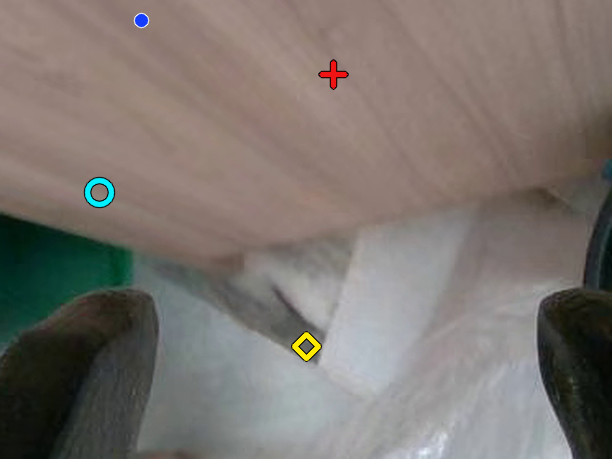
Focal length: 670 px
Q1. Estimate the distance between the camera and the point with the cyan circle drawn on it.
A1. 19.8 inches

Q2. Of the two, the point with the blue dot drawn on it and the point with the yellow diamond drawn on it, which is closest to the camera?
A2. The point with the blue dot drawn on it

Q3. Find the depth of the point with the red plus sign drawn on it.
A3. 14.5 inches

